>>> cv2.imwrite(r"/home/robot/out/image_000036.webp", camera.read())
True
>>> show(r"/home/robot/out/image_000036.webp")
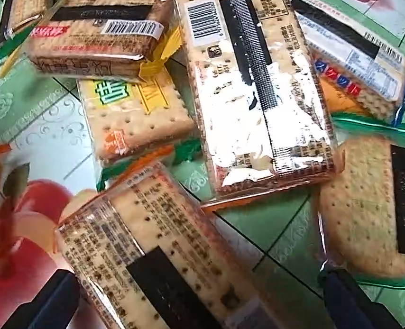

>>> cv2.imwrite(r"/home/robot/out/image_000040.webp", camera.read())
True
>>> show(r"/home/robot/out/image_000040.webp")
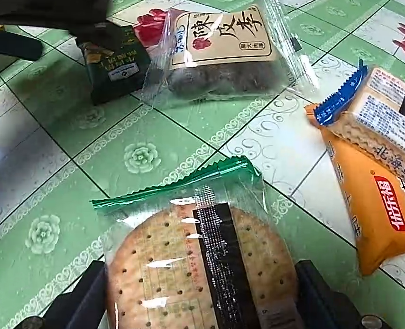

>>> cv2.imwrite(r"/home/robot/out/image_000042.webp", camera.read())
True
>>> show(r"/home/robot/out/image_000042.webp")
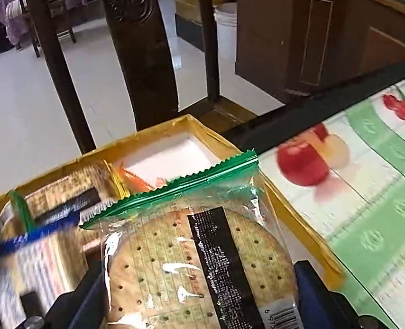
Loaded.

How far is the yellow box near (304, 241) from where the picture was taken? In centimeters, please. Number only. 17
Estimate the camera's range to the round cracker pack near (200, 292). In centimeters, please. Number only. 10
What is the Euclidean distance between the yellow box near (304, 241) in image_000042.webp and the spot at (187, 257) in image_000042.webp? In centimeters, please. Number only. 10
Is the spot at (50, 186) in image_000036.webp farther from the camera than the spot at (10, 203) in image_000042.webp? no
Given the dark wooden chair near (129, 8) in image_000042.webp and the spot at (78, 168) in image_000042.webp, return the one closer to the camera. spot at (78, 168) in image_000042.webp
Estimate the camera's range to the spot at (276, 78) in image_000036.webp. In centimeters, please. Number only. 11
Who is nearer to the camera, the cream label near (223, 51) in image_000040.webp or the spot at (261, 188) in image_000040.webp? spot at (261, 188) in image_000040.webp
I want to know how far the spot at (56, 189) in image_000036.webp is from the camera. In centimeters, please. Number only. 13
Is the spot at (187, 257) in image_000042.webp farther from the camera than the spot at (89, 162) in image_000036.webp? no
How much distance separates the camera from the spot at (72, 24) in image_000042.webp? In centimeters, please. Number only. 268
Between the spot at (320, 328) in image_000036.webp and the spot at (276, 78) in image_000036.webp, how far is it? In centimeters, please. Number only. 11
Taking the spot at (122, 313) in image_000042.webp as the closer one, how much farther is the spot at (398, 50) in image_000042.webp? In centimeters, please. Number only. 86
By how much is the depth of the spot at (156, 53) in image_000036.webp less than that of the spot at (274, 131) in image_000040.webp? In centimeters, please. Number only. 4
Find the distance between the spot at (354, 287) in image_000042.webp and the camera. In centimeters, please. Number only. 18
